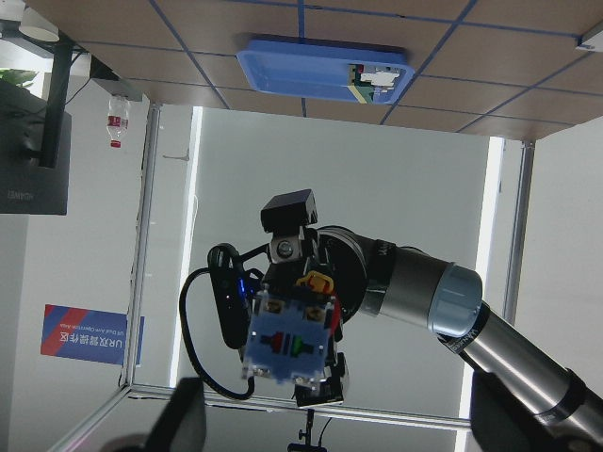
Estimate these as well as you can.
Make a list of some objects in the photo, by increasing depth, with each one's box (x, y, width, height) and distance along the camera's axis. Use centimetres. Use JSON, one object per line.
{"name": "white electrical component", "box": [361, 65, 39, 24], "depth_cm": 84.0}
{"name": "blue plastic tray", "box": [236, 40, 179, 65], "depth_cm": 94.2}
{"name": "black computer monitor", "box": [0, 80, 72, 135], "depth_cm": 113.7}
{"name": "clear plastic bottle", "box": [106, 95, 24, 53], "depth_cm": 135.5}
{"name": "blue red sign", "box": [41, 304, 103, 60], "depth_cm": 246.2}

